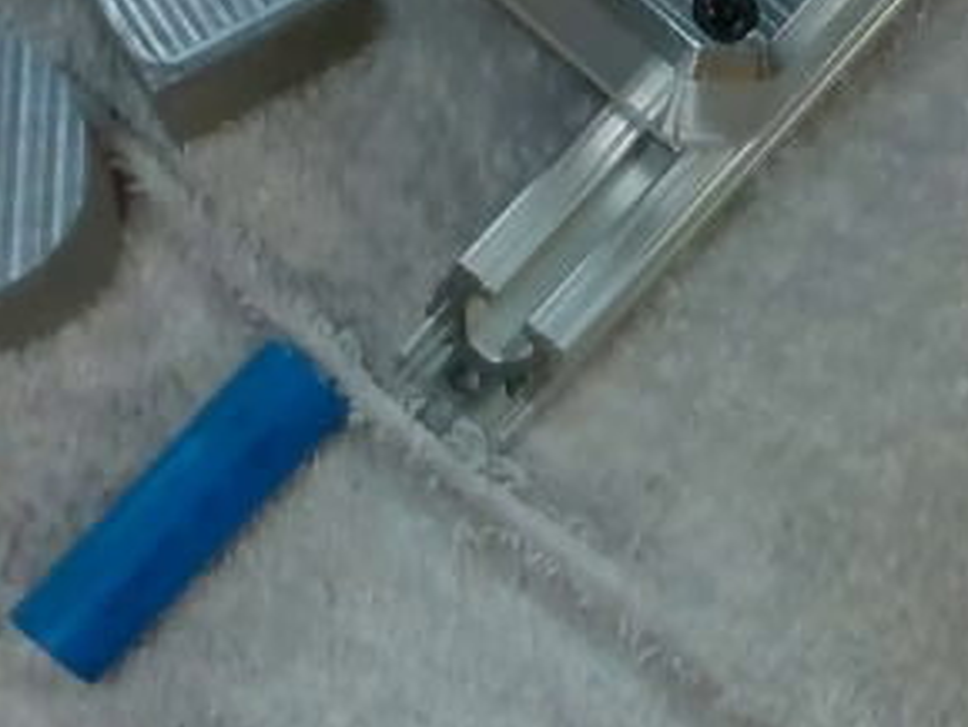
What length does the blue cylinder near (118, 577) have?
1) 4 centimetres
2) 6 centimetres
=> 2
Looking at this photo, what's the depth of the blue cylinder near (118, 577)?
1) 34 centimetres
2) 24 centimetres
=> 1
